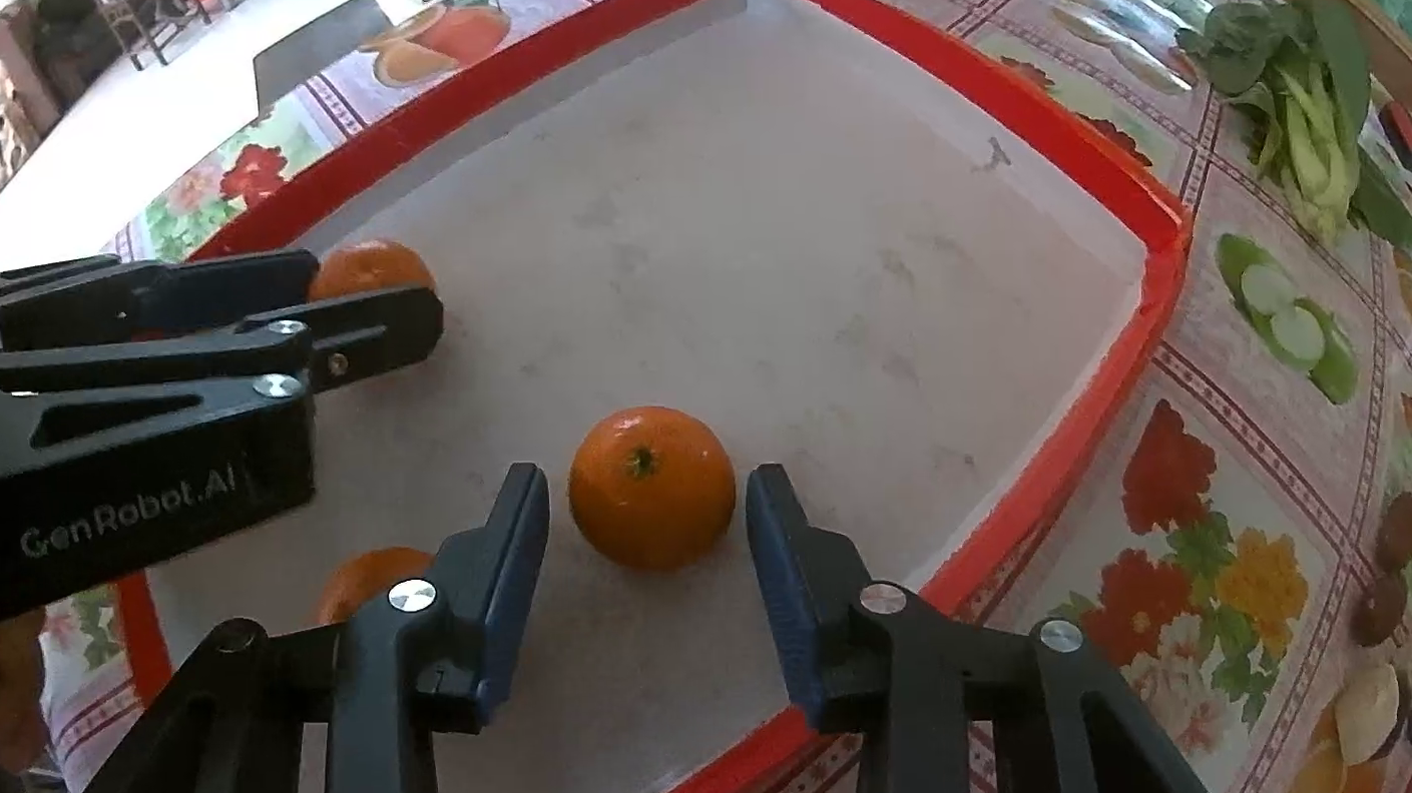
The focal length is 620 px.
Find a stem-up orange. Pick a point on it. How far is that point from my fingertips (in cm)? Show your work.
Where the fingertips would meet: at (644, 492), depth ~ 12.9 cm
Stem-up orange: at (652, 488), depth ~ 11.1 cm
Forward = object depth - fingertip depth = 11.1 - 12.9 = -1.8 cm
Right of the fingertips ~ 0.1 cm
Down from the fingertips ~ -0.6 cm
Straight-line distance = sqrt(forward**2 + right**2 + down**2) = sqrt((-1.8)**2 + 0.1**2 + (-0.6)**2) = 1.9 cm
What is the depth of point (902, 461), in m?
0.131
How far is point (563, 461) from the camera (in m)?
0.143
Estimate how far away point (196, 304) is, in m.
0.133
